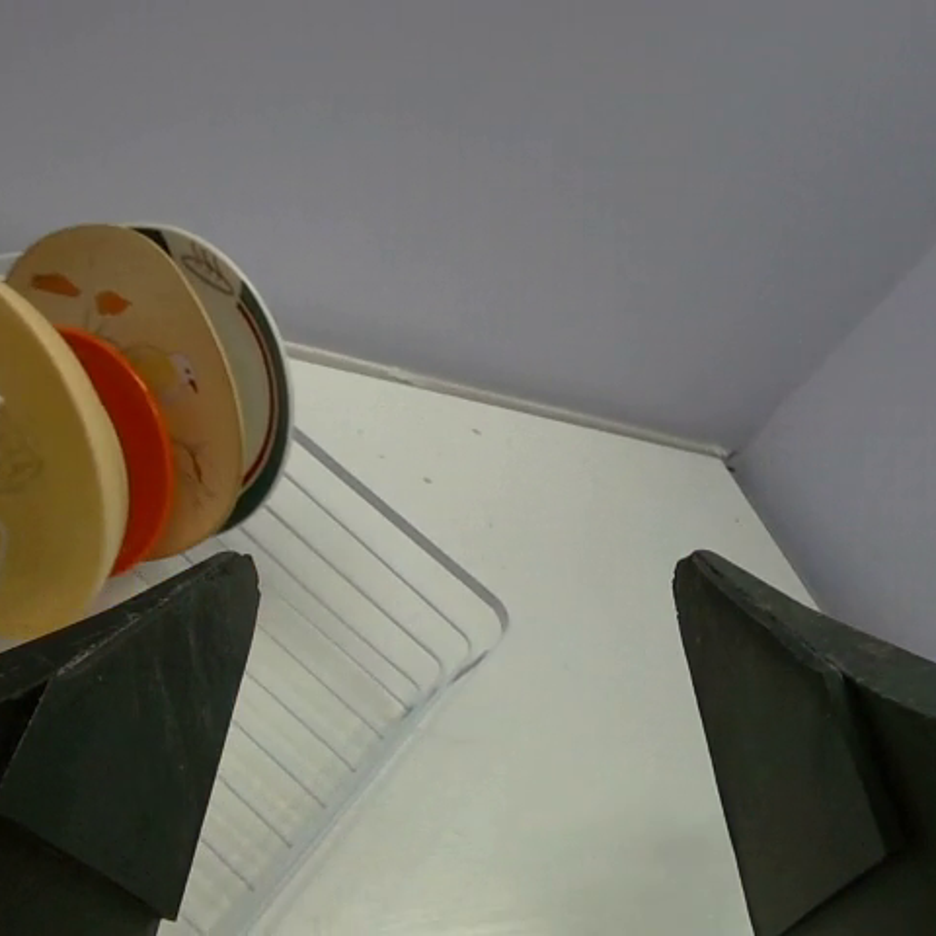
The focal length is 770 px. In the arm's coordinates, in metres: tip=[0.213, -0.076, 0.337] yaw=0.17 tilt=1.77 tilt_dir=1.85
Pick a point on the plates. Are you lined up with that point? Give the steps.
Plates: at (43, 453)
Where the gripper would land if lowered straight down: below the picture
Gap right in the picture ≈ -0.131 m
Gap up in the picture ≈ 0.173 m
Picture right, in the arm's axes = (cos(yaw), sin(yaw)) = (cos(0.17), sin(0.17)) = (0.986, 0.169)
Picture up, in the arm's axes = (-sin(yaw), cos(yaw)) = (-0.169, 0.986)
Move = gap right * picture right + gap up * picture up = -0.131 * (0.986, 0.169) + 0.173 * (-0.169, 0.986) = (-0.158, 0.148) m
Target = tip + move = (0.213, -0.076) + (-0.158, 0.148) = (0.055, 0.072) m
Length of the move = sqrt((-0.158)^2 + 0.148^2) = 0.216 m
Lined up (within 0.02 m)? 0.216 >= 0.02, so no
